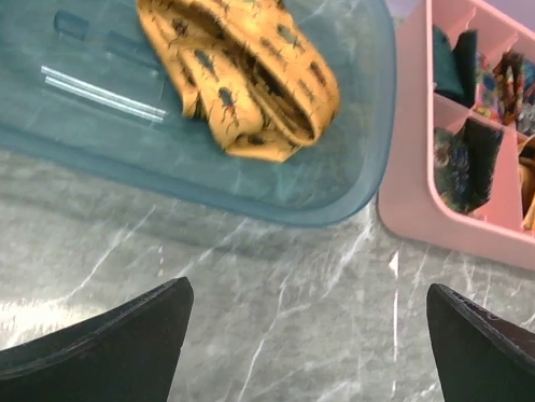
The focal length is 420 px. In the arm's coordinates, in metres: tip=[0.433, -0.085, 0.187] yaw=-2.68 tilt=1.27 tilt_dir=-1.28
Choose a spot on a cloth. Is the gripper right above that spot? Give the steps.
Cloth: at (244, 71)
Spot straight below the gripper: (197, 337)
Offset right in the picture: about 0.001 m
Offset up in the picture: about 0.186 m
Picture right, in the arm's axes = (cos(yaw), sin(yaw)) = (cos(-2.68), sin(-2.68)) = (-0.895, -0.445)
Picture up, in the arm's axes = (-sin(yaw), cos(yaw)) = (0.445, -0.895)
Move = offset right * picture right + offset up * picture up = 0.001 * (-0.895, -0.445) + 0.186 * (0.445, -0.895) = (0.082, -0.167) m
Goal = tip + move = (0.433, -0.085) + (0.082, -0.167) = (0.515, -0.252) m
Distance to move = sqrt(0.082^2 + (-0.167)^2) = 0.186 m
Lined up (within 0.02 m)? 0.186 >= 0.02, so no
